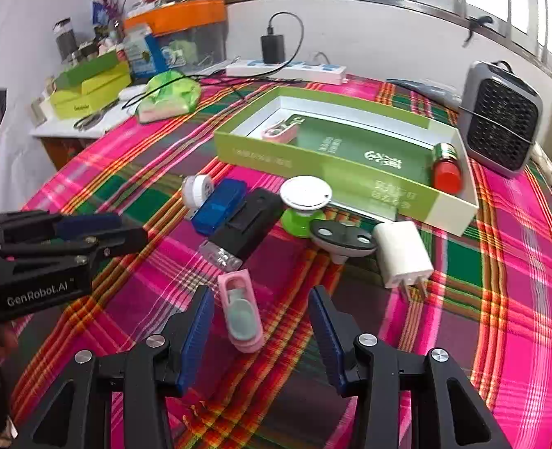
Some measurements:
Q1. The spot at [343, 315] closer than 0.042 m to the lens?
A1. no

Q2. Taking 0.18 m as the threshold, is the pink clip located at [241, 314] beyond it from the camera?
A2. no

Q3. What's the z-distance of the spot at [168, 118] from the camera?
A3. 0.344 m

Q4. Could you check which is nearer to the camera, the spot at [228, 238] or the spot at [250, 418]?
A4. the spot at [250, 418]

